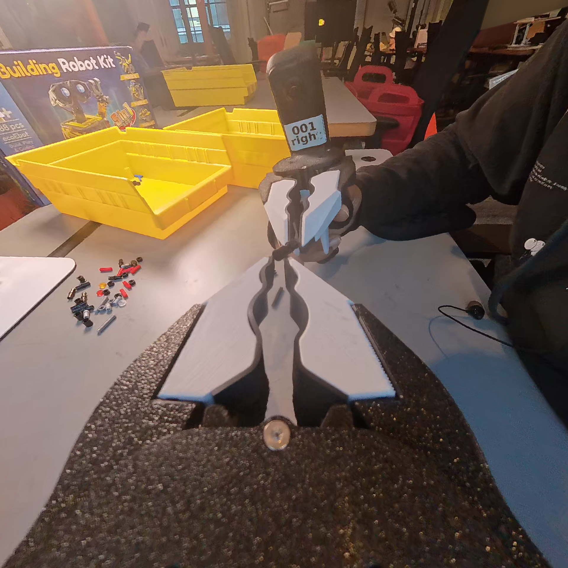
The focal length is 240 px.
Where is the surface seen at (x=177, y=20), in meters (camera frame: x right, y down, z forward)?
(-1.477, -3.648, 3.300)

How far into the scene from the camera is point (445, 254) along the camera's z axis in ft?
1.075

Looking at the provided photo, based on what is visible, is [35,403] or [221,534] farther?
[35,403]

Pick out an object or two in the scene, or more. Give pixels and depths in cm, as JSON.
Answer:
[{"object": "yellow bin", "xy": [123, 178], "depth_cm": 30.2}, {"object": "small black pin", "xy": [284, 249], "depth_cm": 15.8}]

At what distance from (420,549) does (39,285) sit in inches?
17.43

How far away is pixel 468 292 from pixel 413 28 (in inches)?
235.86

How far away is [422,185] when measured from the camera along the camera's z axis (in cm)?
33.3

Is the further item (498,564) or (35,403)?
(35,403)

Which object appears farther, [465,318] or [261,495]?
[465,318]

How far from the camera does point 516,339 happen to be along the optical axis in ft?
0.756

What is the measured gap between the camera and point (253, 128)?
1.990 ft

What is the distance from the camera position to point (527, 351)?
0.216 meters

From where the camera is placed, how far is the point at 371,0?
4.116m

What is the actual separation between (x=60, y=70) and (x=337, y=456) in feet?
2.341

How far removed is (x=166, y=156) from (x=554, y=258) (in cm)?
62.0

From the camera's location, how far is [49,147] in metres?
0.428

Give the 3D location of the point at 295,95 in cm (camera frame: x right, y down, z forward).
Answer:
(1.0, -17.2, 21.7)

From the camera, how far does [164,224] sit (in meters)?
0.355
